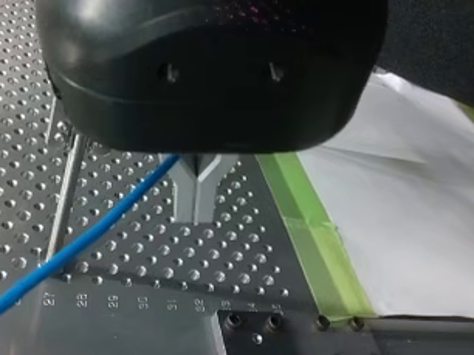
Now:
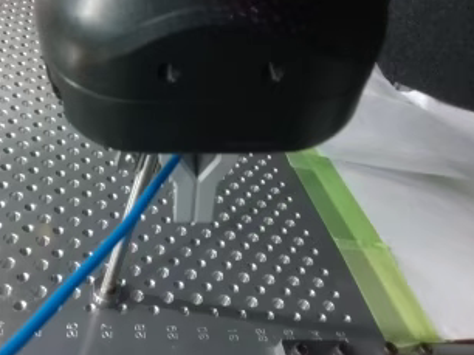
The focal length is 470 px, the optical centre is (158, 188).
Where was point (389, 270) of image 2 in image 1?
[333, 248]
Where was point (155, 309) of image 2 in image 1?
[99, 279]
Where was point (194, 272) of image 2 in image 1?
[141, 245]
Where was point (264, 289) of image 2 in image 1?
[207, 263]
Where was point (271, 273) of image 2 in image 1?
[216, 248]
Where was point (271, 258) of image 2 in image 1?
[219, 234]
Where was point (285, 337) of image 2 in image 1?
[222, 308]
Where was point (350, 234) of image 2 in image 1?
[299, 213]
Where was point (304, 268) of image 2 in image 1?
[249, 245]
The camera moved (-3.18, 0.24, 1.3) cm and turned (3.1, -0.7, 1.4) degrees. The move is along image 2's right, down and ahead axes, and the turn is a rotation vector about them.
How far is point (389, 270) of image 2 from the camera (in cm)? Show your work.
Match in image 1: (333, 248)
Lens distortion: small
Corrected for the turn = (333, 248) rotated by (-3.1, 0.7, -1.4) degrees = (343, 270)
Shift in x = 343 - 389 = -46 px
Pixels from centre = 343 - 158 = 185 px
Depth = (focal length * move right - pixels from centre * move ahead) / shift = (470 * (-3.18) - 185 * 1.3) / (-46) = (-1494.6 - 240.5) / (-46) = -1735.1 / (-46) = 37.7 cm
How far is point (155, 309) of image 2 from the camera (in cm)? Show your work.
Match in image 1: (99, 279)
Lens distortion: small
Corrected for the turn = (99, 279) rotated by (-3.1, 0.7, -1.4) degrees = (107, 307)
Shift in x = 107 - 155 = -48 px
Pixels from centre = 107 - 158 = -51 px
Depth = (focal length * move right - pixels from centre * move ahead) / shift = (470 * (-3.18) - (-51) * 1.3) / (-48) = (-1494.6 - (-66.3)) / (-48) = -1428.3 / (-48) = 29.8 cm
